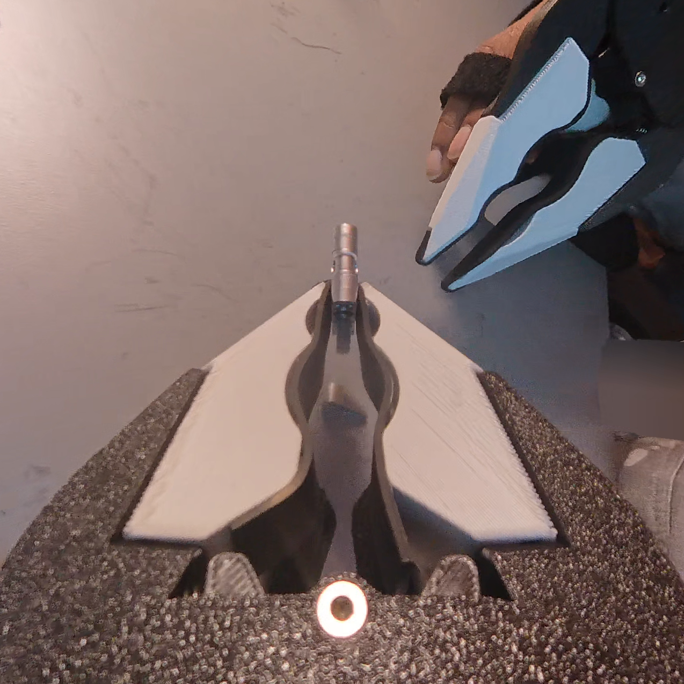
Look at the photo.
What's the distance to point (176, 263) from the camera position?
160 mm.
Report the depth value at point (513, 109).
172 mm.
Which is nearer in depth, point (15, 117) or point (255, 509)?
Point (255, 509).
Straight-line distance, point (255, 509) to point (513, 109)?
179 mm.
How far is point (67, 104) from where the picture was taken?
157 mm.
